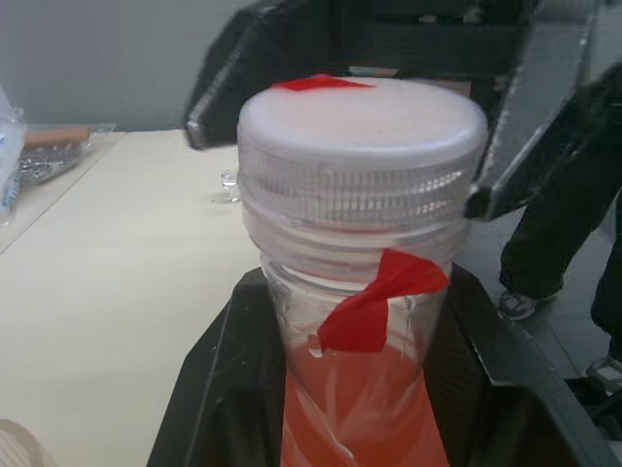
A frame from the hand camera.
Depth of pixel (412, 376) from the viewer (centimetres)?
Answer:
Depth: 7.0 centimetres.
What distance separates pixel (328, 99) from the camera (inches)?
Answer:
Its depth is about 2.4 inches.
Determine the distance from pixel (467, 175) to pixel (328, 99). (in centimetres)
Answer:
Around 2.5 centimetres.
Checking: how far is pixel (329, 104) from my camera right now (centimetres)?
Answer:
Looks like 6.0 centimetres.
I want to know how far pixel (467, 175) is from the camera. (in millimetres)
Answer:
It's 56 millimetres away.
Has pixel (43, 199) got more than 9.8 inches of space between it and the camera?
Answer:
Yes
